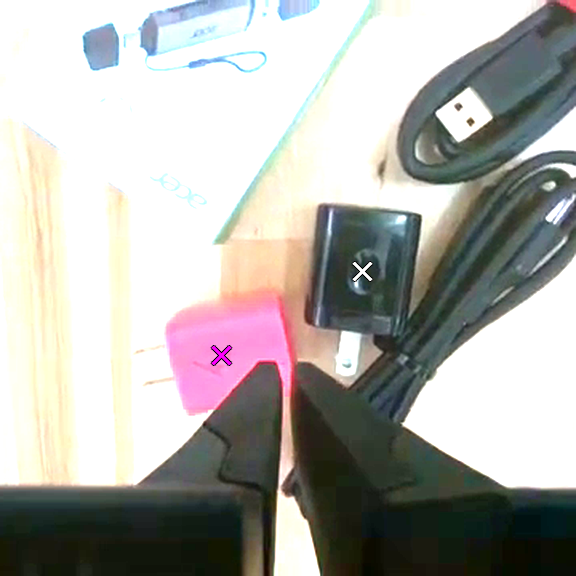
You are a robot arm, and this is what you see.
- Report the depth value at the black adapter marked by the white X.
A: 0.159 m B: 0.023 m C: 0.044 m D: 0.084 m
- A
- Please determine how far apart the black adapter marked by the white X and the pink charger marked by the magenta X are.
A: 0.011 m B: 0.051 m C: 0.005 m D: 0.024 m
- B
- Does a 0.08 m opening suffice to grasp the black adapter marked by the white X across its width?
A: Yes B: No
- A
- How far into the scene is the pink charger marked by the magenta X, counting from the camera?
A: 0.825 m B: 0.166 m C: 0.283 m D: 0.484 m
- B
